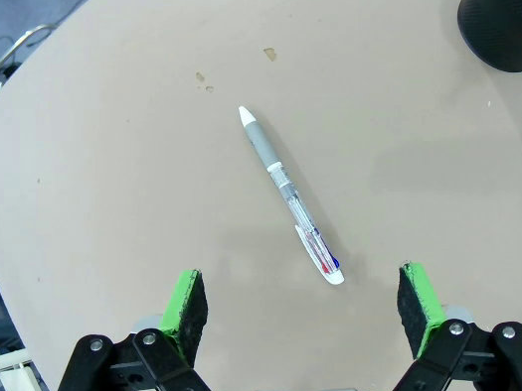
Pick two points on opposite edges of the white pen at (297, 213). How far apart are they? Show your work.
Actual span ≈ 14.1 cm
Opposite edges: (238, 109), (338, 284)
Apparent span = √((338 − 238)² + (284 − 109)²) = 202 px
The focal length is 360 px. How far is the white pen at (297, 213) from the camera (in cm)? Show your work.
Distance from the camera = focal length × actual span ÷ apparent span = 360 × 14.1 ÷ 202 = 25.1 cm
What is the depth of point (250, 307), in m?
0.246
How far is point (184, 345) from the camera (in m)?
0.107
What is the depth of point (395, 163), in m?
0.243
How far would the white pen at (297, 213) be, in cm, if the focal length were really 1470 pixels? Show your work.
Distance from the camera = focal length × actual span ÷ apparent span = 1470 × 14.1 ÷ 202 = 102.6 cm
